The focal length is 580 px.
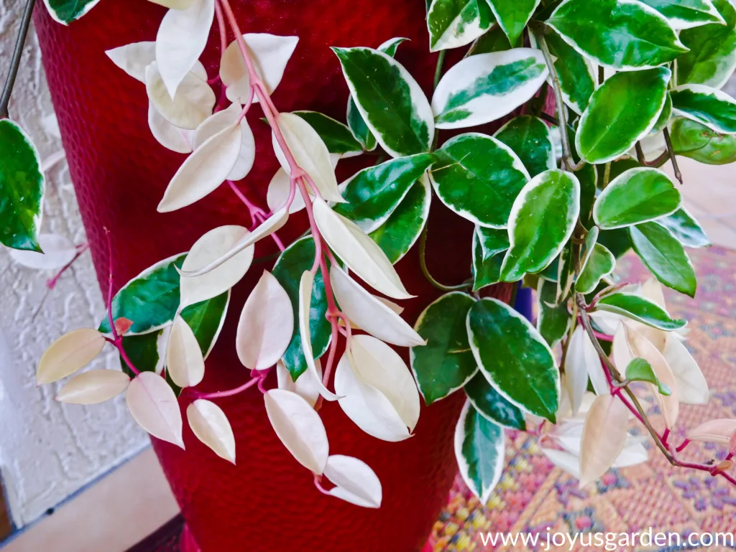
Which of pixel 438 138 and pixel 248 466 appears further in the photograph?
pixel 248 466

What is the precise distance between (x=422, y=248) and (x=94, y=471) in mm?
551

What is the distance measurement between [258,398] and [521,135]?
20cm

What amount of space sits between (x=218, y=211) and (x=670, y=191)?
0.21 metres

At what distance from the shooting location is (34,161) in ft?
0.74

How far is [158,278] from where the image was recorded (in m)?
0.27

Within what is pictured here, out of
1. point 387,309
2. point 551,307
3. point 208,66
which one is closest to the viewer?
point 387,309

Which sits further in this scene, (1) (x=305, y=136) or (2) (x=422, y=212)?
(2) (x=422, y=212)

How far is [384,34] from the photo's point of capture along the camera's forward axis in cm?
25

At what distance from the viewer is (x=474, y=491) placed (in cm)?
35

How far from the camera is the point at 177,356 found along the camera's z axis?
26cm

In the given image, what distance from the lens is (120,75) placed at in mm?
257

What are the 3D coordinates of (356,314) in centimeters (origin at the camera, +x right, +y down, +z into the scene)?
(0, 1, 22)

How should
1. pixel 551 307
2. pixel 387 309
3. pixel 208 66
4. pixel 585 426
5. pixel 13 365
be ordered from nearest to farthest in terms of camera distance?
pixel 387 309 → pixel 208 66 → pixel 585 426 → pixel 551 307 → pixel 13 365

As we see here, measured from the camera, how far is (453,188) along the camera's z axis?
25 centimetres

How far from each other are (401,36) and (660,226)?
0.16 metres

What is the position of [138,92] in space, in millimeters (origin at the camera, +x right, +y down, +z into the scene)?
(-103, -82, 258)

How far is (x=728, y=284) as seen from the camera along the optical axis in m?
0.90

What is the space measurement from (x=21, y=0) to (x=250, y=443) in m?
0.36

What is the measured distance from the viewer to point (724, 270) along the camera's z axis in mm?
931

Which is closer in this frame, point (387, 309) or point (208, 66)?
point (387, 309)

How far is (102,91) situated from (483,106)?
0.17m

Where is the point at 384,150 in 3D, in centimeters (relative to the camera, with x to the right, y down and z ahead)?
(1, -6, 27)
